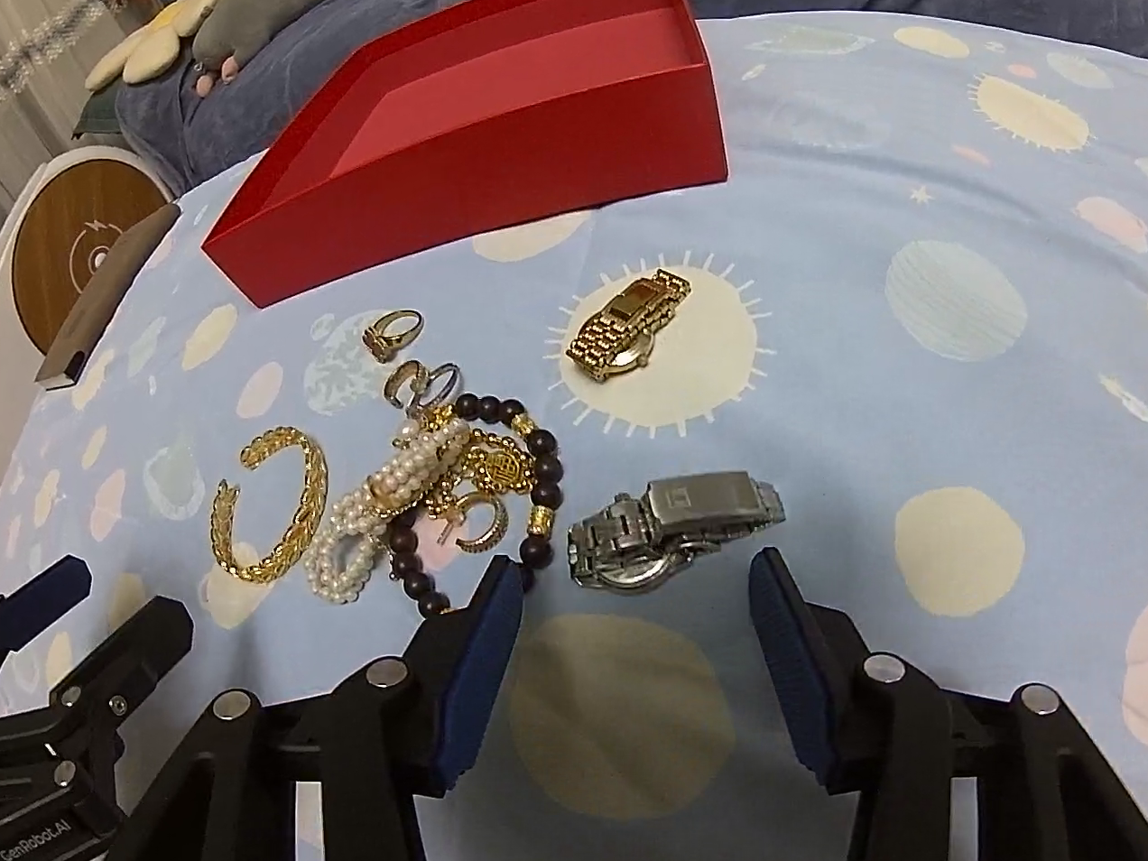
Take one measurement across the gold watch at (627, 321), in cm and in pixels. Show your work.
Actual span ≈ 1.8 cm
Opposite edges: (604, 305), (654, 339)
Apparent span = √((654 − 604)² + (339 − 305)²) = 60 px
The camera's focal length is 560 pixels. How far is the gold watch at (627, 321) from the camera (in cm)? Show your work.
Distance from the camera = focal length × actual span / apparent span = 560 × 1.8 / 60 = 16.8 cm
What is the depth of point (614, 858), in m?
0.094
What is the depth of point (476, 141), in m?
0.175
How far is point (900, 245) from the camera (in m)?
0.162
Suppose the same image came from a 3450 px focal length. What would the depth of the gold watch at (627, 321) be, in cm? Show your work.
Distance from the camera = focal length × actual span / apparent span = 3450 × 1.8 / 60 = 103.5 cm
